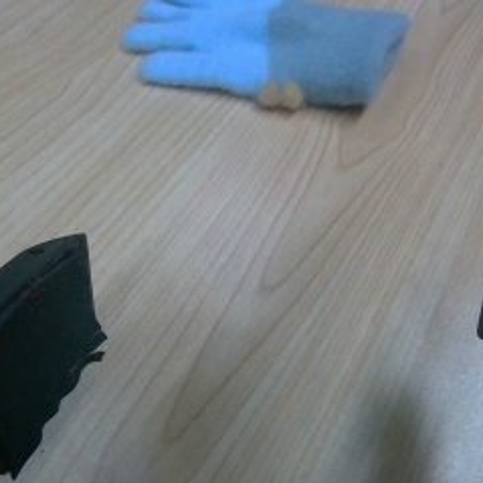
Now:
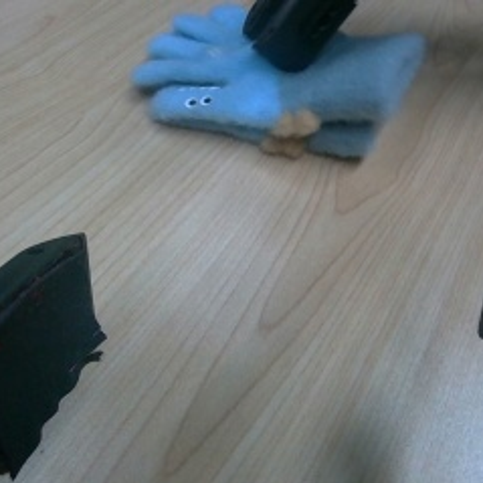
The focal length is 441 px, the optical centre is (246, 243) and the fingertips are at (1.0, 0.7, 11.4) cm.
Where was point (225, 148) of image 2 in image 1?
[221, 106]
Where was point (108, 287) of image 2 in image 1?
[103, 254]
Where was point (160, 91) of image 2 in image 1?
[150, 56]
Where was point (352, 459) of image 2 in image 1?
[363, 421]
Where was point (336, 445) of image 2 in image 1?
[343, 407]
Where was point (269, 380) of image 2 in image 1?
[273, 342]
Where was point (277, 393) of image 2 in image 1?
[281, 354]
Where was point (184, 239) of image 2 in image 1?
[181, 201]
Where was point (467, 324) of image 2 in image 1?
[481, 278]
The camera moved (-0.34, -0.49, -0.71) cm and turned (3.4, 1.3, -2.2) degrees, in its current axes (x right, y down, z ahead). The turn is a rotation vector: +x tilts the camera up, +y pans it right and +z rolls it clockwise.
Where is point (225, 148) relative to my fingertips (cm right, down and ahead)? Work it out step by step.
Match in image 1: (221, 106)
Lens distortion: small
Without the rotation = (221, 106) rotated by (-3.4, -1.3, 2.2) degrees = (216, 133)
Parallax in y = 133 - 148 = -15 px
Pixels from centre = 133 - 243 = -110 px
Depth = (focal length * move down - pixels from centre * move ahead) / parallax = (441 * (-0.49) - (-110) * (-0.71)) / (-15) = (-216.09 - 78.1) / (-15) = -294.19 / (-15) = 19.6 cm
Right of the camera = (x - centre x) * depth / focal length = (225 - 246) * 19.6 / 441 = -0.9 cm
Down from the camera = (y - centre y) * depth / focal length = (148 - 243) * 19.6 / 441 = -4.2 cm
Offset = (right, down, depth) - fingertips = (-0.9, -4.2, 19.6) - (1.0, 0.7, 11.4) = (-1.9, -4.9, 8.2) cm
Between the fingers? no
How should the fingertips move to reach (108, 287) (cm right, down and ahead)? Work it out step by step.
Match in image 1: (103, 254)
Lens distortion: small
Without the rotation = (103, 254) rotated by (-3.4, -1.3, 2.2) degrees = (91, 275)
Parallax in x = 91 - 108 = -17 px
Pixels from centre = 91 - 246 = -155 px
Depth = (focal length * move right - pixels from centre * move ahead) / parallax = (441 * (-0.34) - (-155) * (-0.71)) / (-17) = (-149.94 - 110.05) / (-17) = -259.99 / (-17) = 15.3 cm
Right of the camera = (x - centre x) * depth / focal length = (108 - 246) * 15.3 / 441 = -4.8 cm
Down from the camera = (y - centre y) * depth / focal length = (287 - 243) * 15.3 / 441 = 1.5 cm
Offset = (right, down, depth) - fingertips = (-4.8, 1.5, 15.3) - (1.0, 0.7, 11.4) = (-5.8, 0.8, 3.9) cm
Between the fingers? no
